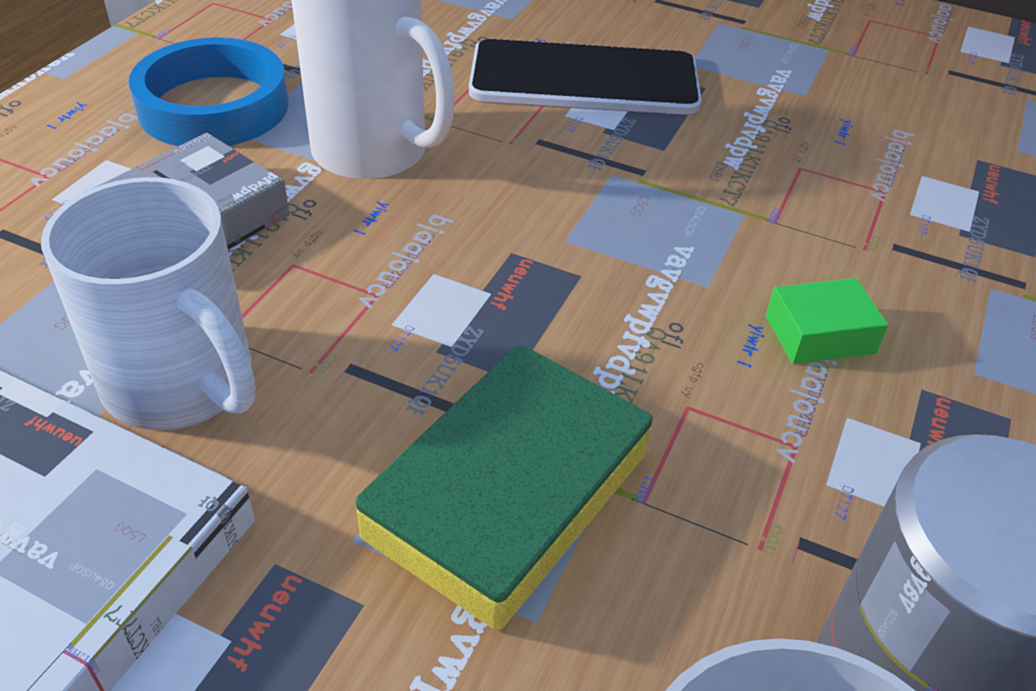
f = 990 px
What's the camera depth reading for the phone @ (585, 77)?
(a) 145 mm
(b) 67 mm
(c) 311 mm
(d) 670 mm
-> d
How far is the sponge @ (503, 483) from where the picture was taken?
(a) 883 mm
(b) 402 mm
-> b
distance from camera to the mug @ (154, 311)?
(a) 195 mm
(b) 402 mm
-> b
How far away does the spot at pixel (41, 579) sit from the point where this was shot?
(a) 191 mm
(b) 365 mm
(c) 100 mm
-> b
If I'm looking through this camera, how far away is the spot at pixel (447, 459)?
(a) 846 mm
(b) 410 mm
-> b
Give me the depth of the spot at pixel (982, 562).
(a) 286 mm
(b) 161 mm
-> a
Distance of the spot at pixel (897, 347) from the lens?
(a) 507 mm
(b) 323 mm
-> a
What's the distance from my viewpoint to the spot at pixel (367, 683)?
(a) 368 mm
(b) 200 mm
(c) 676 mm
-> a
